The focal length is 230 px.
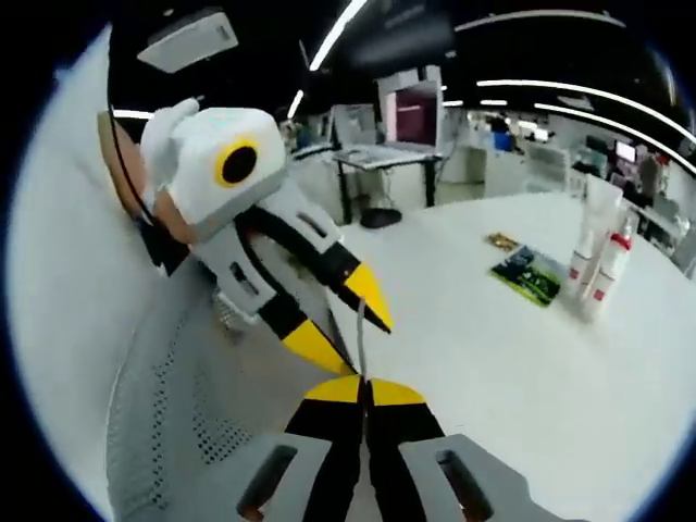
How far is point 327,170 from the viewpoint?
1535 millimetres

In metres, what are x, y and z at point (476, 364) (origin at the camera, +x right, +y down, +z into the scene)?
(0.119, 0.096, 0.205)

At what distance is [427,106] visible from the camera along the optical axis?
0.54 metres

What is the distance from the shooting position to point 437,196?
9.103ft

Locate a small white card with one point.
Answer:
(361, 326)

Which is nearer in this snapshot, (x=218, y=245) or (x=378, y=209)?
(x=218, y=245)

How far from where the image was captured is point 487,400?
0.17 meters

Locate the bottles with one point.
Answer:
(610, 268)

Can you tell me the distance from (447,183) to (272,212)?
3683 millimetres

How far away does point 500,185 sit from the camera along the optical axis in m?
2.25

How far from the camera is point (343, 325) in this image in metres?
0.28

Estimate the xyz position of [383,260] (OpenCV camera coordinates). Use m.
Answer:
(0.036, -0.020, 0.388)

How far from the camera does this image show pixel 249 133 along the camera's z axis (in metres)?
0.09

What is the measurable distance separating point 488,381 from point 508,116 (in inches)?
212.45

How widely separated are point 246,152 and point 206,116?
0.04m

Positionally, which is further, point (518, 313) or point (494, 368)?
point (518, 313)

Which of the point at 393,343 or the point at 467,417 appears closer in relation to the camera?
the point at 467,417

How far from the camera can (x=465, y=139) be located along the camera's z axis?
2619 millimetres

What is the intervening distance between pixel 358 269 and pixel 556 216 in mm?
712
